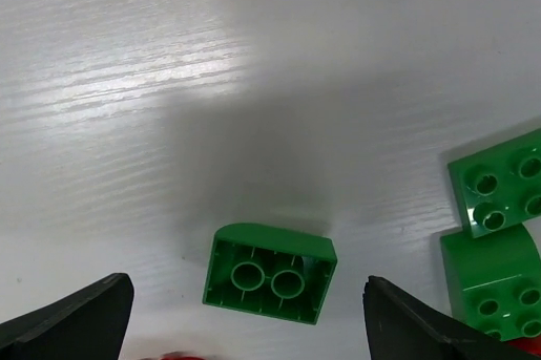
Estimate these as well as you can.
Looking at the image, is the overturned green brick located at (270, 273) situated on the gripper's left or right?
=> right
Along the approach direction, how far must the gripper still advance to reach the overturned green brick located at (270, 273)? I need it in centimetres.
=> 1.1 centimetres
